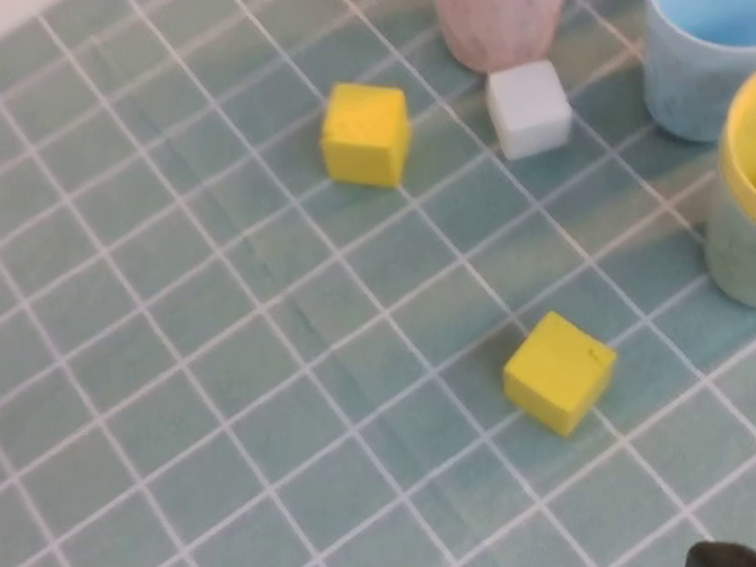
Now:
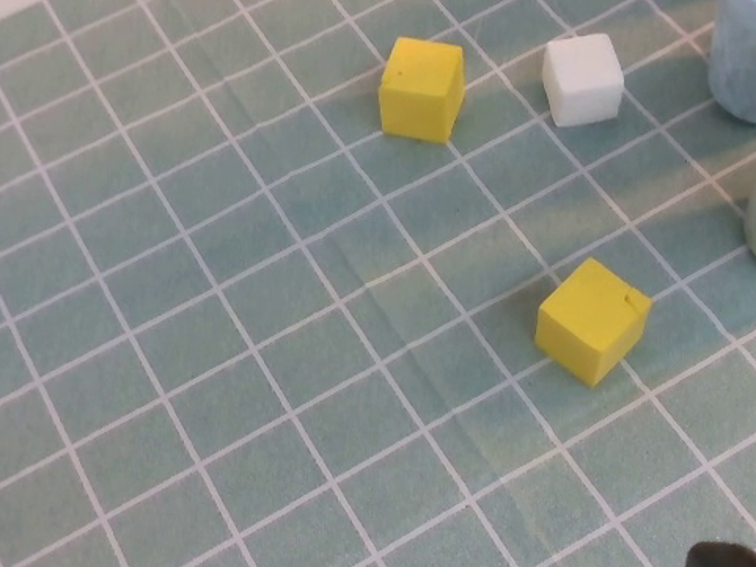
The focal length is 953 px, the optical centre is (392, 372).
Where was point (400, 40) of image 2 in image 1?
[338, 85]
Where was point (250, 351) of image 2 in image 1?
[222, 426]
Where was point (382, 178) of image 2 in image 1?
[336, 230]
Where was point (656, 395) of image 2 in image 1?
[629, 440]
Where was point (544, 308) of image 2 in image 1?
[509, 369]
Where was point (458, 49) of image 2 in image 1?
[399, 92]
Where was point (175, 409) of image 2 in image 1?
[153, 494]
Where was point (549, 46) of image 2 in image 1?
[491, 79]
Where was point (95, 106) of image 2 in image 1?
[35, 174]
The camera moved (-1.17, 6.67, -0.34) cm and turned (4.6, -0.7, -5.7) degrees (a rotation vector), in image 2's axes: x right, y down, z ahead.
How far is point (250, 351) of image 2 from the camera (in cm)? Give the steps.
In image 1: (222, 426)
Lens distortion: small
With the camera's turn undone = (222, 426) rotated by (-4.6, 0.7, 5.7) degrees = (224, 486)
Shift in y = 486 − 351 = 135 px
Pixels from centre = 486 − 372 = 114 px
Depth = (focal length × move down − pixels from centre × move ahead) / shift = (953 × 6.67 − 114 × (-0.34)) / 135 = (6356.51 − (-38.76)) / 135 = 6395.27 / 135 = 47.4 cm
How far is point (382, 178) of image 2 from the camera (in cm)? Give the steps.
In image 1: (336, 230)
Lens distortion: small
With the camera's turn undone = (336, 230) rotated by (-4.6, 0.7, 5.7) degrees = (359, 303)
Shift in y = 303 − 178 = 125 px
Pixels from centre = 303 − 372 = -69 px
Depth = (focal length × move down − pixels from centre × move ahead) / shift = (953 × 6.67 − (-69) × (-0.34)) / 125 = (6356.51 − 23.46) / 125 = 6333.05 / 125 = 50.7 cm
